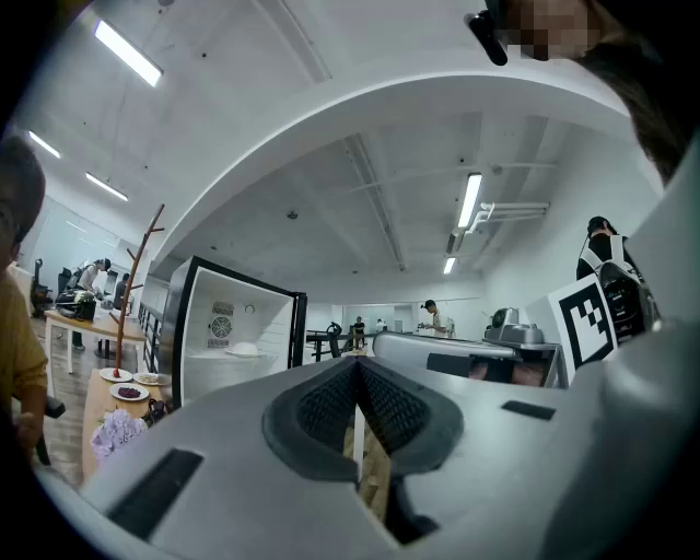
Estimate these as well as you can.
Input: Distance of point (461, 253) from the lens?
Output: 12.4 feet
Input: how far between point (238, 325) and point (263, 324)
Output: 0.3 feet
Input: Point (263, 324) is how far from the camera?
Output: 2.1 feet
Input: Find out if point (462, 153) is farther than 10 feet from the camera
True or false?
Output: false
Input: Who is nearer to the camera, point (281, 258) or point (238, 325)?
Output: point (238, 325)
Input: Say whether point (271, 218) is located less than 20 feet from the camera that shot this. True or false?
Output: true
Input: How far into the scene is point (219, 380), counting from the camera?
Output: 1.5 feet
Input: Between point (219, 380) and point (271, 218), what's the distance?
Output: 11.0 feet
